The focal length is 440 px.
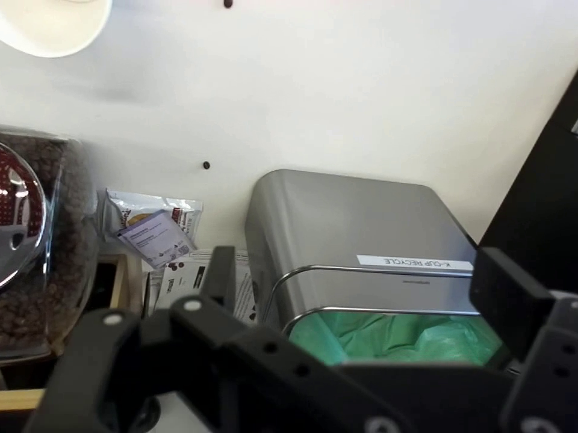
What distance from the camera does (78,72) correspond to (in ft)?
1.338

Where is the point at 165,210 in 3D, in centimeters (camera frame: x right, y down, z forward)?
(-14.3, -0.7, 50.5)

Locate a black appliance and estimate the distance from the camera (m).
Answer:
(555, 198), 0.522 m

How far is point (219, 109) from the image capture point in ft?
1.496

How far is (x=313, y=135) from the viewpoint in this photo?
493 millimetres

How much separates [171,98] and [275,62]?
11.0 cm

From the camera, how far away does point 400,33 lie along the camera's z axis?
0.443 m

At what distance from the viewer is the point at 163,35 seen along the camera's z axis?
1.321 feet

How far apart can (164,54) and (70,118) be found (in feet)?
0.378

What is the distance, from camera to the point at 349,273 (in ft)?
1.253

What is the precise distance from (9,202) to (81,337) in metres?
0.280

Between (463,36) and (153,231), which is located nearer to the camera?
(463,36)

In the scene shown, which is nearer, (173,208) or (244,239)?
(173,208)

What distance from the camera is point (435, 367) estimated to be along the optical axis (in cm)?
9.7

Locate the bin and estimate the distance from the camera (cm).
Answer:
(356, 222), 45.0 cm

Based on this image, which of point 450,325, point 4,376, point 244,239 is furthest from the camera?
point 244,239

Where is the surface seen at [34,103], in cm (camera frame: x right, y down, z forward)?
(-24.6, -10.9, 41.6)

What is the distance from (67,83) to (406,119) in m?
0.354

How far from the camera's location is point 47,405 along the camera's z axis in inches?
3.14
